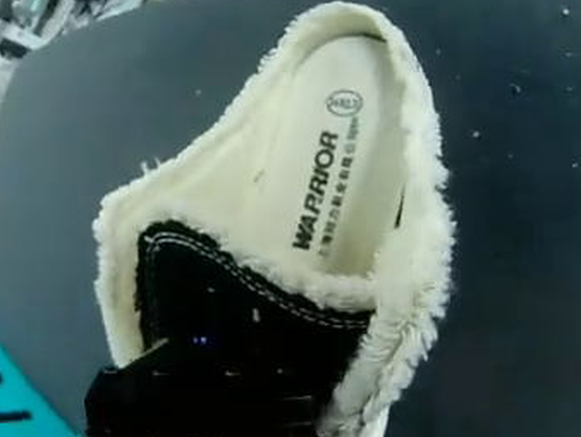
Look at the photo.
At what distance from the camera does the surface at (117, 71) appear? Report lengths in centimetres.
approximately 28 centimetres
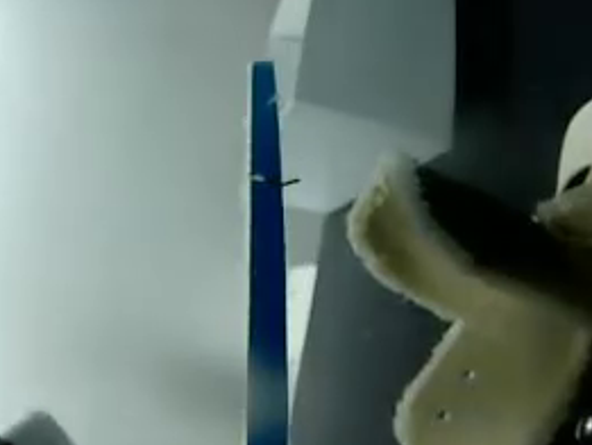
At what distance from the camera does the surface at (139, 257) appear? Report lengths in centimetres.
approximately 150 centimetres
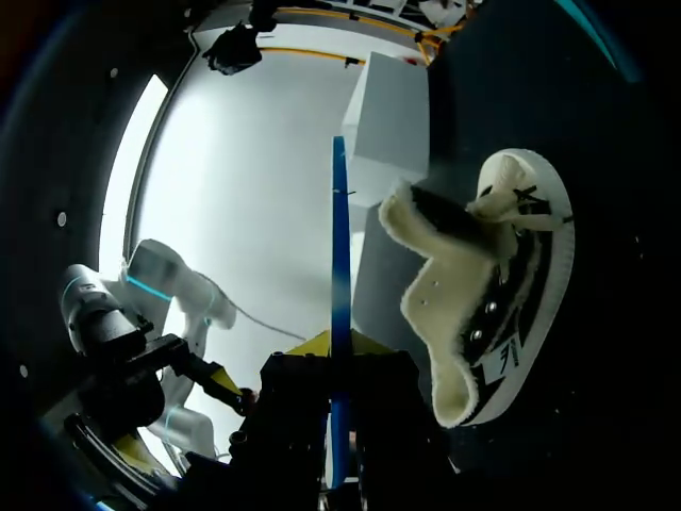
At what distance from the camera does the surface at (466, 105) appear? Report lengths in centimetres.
approximately 25 centimetres
